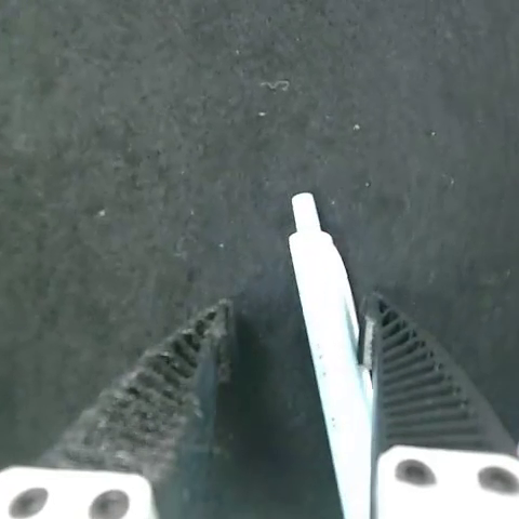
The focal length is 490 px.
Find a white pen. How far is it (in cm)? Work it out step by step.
Location: (327, 325)
Endpoints: (313, 360), (357, 351)
Apparent size = sqrt((357 - 313)^2 + (360 - 351)^2) = 45 px
Real size ≈ 1.2 cm
Depth = focal length * real size / apparent size = 490 * 1.2 / 45 = 13.1 cm
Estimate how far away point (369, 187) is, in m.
0.134
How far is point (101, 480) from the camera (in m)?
0.073
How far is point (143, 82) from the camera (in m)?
0.132
